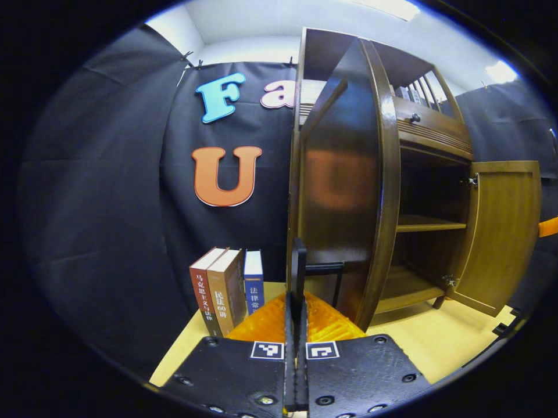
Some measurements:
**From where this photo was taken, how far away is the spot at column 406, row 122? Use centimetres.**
It's 31.0 cm away.

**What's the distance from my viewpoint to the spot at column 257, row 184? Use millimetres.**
I'd say 765 mm.

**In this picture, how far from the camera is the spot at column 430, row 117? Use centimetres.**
It's about 30.4 cm away.

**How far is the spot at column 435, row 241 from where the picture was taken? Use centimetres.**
Estimated at 48.9 cm.

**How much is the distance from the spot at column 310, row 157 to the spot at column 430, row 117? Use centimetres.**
38.4 cm or so.

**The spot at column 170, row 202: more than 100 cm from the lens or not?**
no

